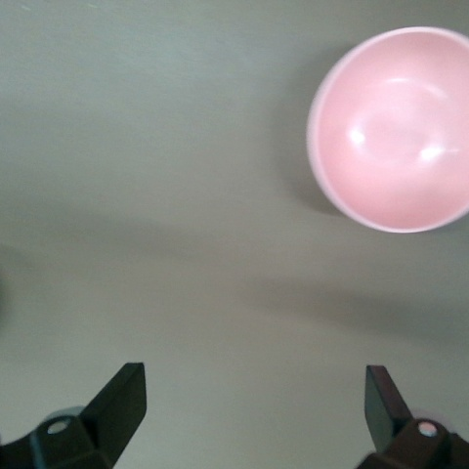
### Which direction and how far sideways to align the fingertips with the pink bowl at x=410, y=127?
11.3 cm right, approximately.

### Distance the end effector must still advance to draw level with the pink bowl?
Something like 14.9 cm.

### What's the gripper-frame vertical offset between the gripper's line and the pink bowl?
Just 12.9 cm up.

